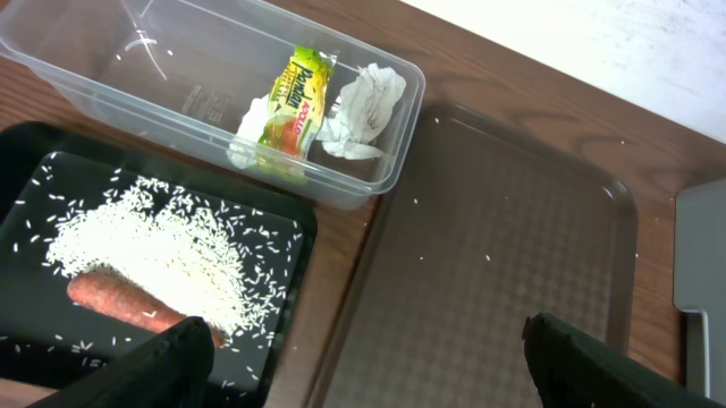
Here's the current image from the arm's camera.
end effector lateral offset to the black tray at 39,312 = 11 in to the left.
distance from fingertips to the dark brown serving tray at 500,245 = 14 in.
